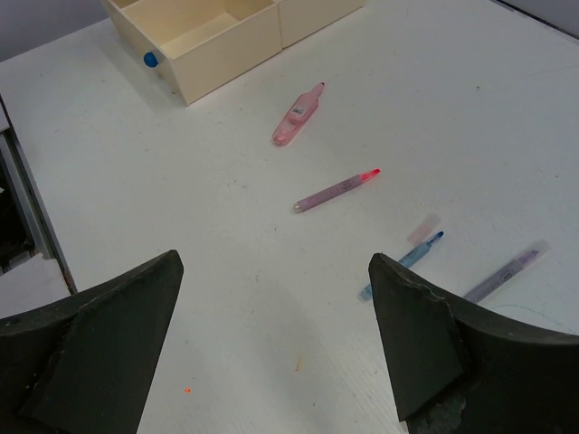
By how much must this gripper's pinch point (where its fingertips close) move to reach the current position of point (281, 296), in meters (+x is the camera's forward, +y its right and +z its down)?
(0.188, -0.001, 0.054)

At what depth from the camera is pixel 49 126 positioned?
48.1 centimetres

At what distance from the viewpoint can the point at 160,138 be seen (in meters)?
0.452

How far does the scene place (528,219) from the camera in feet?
1.177

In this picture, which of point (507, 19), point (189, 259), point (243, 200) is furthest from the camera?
point (507, 19)

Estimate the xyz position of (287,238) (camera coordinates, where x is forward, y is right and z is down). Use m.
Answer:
(0.368, -0.003, 0.016)

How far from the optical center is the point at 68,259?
37.4 centimetres

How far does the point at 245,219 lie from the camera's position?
383 mm

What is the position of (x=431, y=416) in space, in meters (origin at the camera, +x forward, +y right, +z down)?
(0.089, 0.036, 0.049)

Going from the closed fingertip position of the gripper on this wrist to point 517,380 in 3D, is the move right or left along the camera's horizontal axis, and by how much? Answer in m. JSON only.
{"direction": "right", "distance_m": 0.043}

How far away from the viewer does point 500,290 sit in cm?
32.5

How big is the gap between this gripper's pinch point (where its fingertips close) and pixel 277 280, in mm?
201

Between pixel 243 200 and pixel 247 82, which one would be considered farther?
pixel 247 82

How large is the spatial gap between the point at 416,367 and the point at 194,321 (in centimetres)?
27.0

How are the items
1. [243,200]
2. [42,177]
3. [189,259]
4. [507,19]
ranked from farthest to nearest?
[507,19] → [42,177] → [243,200] → [189,259]

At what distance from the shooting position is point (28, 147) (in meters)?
0.462

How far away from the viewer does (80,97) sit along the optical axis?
50.6cm

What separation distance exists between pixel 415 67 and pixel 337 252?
0.303 m

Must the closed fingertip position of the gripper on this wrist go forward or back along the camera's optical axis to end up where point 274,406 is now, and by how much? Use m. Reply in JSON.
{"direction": "forward", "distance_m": 0.142}

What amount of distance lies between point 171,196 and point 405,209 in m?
0.260

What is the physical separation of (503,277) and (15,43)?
0.793 m

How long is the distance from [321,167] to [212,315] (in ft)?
0.661

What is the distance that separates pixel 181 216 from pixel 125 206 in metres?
0.071

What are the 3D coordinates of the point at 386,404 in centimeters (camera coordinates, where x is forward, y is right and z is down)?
(28.6, 7.9, 14.8)

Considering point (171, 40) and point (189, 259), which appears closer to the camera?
point (189, 259)

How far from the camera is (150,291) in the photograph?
0.119 m

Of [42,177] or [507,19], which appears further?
[507,19]
